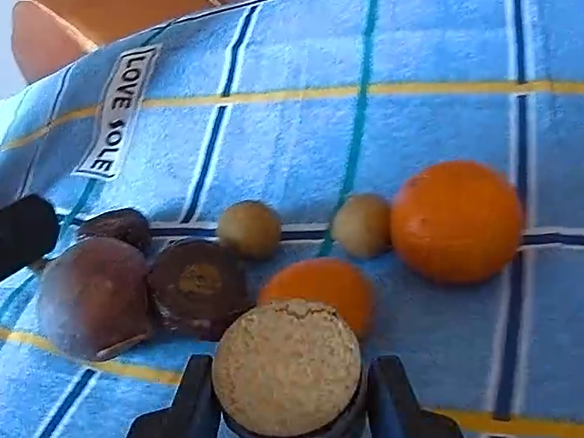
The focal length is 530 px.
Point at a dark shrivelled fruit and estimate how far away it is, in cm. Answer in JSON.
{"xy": [196, 280], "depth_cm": 19.1}
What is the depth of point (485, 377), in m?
0.15
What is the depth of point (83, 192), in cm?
29.3
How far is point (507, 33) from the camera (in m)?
0.23
